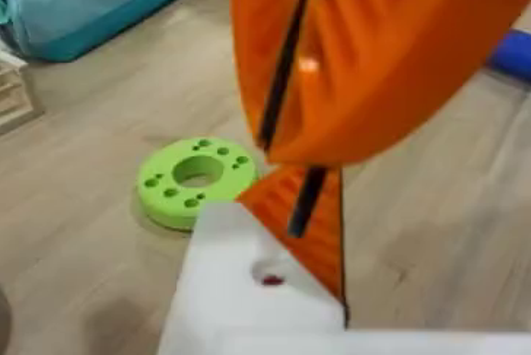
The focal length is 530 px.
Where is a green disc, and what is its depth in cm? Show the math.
Position in the image: (197, 173)
Edges: (144, 211), (238, 146)
Size in pixels = √((238 − 144)² + (211 − 146)²) = 114 px
Actual size ≈ 8.7 cm
Depth = focal length × actual size / size in pixels = 530 × 8.7 / 114 = 40.4 cm
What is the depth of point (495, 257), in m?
0.377
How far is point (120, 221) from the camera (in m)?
0.382
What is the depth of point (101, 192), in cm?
40.4
